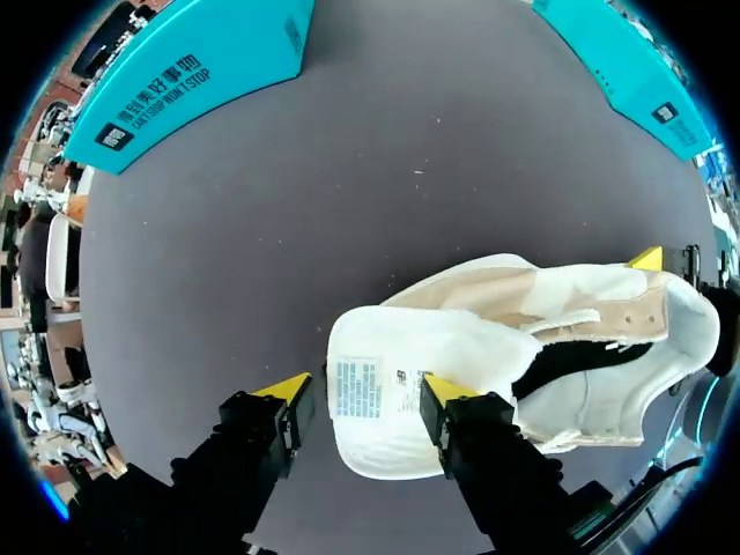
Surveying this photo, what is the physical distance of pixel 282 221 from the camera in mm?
176

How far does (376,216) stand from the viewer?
0.553 ft

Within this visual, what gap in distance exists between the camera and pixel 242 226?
0.591ft

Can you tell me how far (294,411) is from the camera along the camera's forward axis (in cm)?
8.8

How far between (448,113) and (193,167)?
25.3 cm

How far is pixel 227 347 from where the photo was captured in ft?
0.601

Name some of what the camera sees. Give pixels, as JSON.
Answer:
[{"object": "raised tongue", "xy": [382, 394]}]

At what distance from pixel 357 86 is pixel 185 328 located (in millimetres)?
282

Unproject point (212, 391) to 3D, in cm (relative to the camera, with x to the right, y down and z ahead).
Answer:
(-15.2, 10.6, 18.6)

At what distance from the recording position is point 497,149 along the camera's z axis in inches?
6.19

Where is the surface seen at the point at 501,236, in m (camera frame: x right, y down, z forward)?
(0.098, -0.034, 0.159)

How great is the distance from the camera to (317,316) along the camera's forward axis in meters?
0.174

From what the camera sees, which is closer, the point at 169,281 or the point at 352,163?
the point at 352,163

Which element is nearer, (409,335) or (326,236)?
(409,335)

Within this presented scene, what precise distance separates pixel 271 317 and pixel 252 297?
0.023m

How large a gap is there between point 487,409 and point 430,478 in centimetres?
15.8

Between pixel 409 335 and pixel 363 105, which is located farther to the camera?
pixel 363 105

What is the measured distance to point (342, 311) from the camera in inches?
6.76
